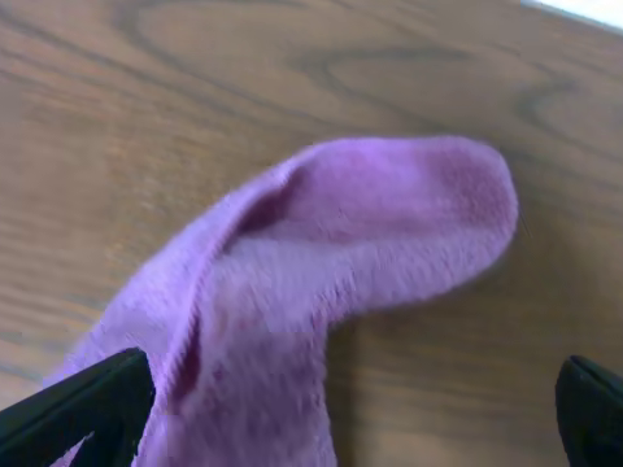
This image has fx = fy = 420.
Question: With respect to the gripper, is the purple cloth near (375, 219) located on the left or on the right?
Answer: Right.

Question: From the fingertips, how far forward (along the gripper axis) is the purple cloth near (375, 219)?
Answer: 0.130 m.

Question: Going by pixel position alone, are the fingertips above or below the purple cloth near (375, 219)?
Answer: Below.

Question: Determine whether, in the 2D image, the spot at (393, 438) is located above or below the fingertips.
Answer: Below.

